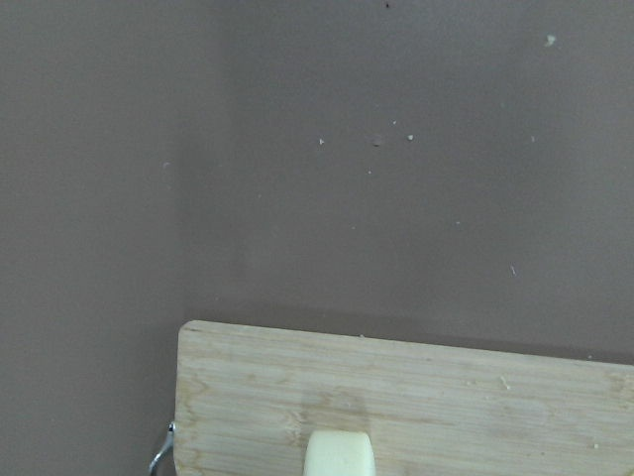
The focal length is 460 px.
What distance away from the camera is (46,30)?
0.281 m

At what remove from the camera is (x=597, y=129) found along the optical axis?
0.249m

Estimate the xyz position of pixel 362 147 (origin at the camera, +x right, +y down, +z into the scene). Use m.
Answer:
(0.025, -0.051, 0.264)

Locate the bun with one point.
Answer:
[341, 454]

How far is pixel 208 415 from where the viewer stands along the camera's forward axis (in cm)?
27.0

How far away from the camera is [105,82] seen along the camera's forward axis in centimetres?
27.9

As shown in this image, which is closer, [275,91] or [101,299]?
[275,91]

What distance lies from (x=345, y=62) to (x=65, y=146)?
180 mm

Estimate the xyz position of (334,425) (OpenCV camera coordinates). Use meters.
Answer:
(0.009, 0.108, 0.260)

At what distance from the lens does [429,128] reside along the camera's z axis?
25.9 centimetres

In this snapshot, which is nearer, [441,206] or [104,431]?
[441,206]

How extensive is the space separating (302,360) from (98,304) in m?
0.137

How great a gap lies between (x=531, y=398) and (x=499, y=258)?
0.077 meters

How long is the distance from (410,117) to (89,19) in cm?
20.3

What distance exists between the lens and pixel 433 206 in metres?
0.263

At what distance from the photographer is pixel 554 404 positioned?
245 mm

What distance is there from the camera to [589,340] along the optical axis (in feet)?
0.845
